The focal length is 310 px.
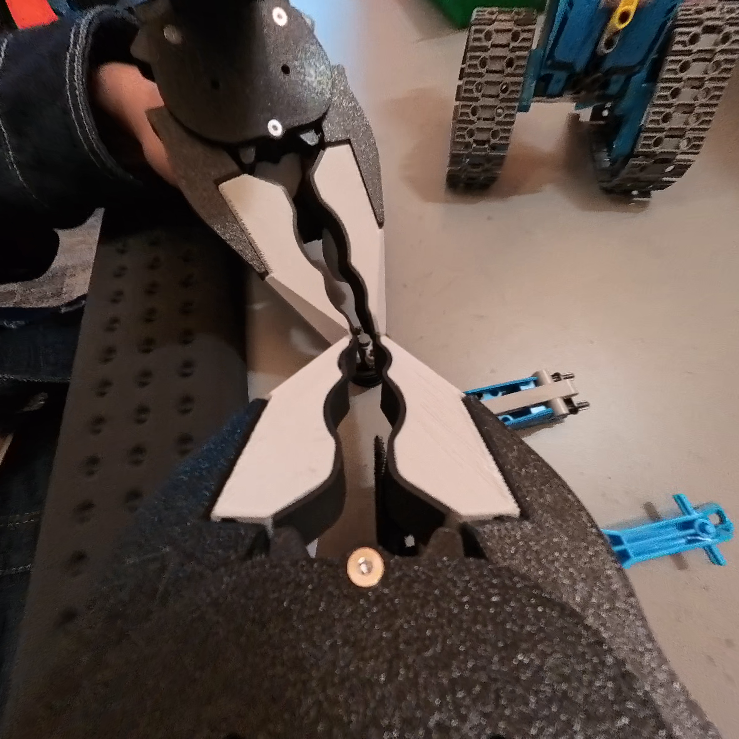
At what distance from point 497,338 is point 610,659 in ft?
0.555

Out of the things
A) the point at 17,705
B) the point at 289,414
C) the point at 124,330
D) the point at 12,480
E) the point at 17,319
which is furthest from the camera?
the point at 17,319

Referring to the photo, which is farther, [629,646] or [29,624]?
[29,624]

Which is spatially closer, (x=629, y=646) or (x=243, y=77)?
(x=629, y=646)

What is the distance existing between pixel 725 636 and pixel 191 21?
327 mm

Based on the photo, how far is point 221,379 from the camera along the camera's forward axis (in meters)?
0.174

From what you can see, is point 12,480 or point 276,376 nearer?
point 276,376

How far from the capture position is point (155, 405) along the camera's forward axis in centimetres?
16.6

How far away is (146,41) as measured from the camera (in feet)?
0.379

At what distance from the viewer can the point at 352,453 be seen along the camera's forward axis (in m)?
0.169

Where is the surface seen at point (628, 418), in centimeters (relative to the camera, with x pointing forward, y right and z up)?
(16.8, 14.1, -2.6)

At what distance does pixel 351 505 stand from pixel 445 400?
3.72 inches

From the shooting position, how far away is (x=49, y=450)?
0.830 feet

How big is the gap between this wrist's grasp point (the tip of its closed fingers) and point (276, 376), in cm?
7.1

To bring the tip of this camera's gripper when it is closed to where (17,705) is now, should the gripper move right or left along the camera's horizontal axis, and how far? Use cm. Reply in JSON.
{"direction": "left", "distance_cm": 13.3}

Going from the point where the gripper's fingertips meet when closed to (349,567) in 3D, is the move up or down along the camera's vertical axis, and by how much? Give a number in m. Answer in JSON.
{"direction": "down", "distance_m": 0.048}

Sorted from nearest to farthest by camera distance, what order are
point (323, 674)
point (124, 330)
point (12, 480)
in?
1. point (323, 674)
2. point (124, 330)
3. point (12, 480)

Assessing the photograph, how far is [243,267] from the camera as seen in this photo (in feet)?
0.755

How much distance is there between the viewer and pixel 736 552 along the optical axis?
0.141 m

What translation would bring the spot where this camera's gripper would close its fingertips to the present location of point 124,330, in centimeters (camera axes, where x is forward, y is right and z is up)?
(3.5, -14.7, 0.8)

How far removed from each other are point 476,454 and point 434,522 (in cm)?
2.0

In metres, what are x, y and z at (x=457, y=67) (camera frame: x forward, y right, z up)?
(0.323, 0.092, 0.315)

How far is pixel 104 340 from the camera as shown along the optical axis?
0.608 ft

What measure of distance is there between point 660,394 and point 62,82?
0.369 meters

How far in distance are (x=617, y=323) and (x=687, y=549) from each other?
12.3 centimetres

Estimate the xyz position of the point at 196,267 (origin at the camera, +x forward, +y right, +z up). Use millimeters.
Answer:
(205, -114, 68)

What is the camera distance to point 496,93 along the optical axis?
0.662 ft
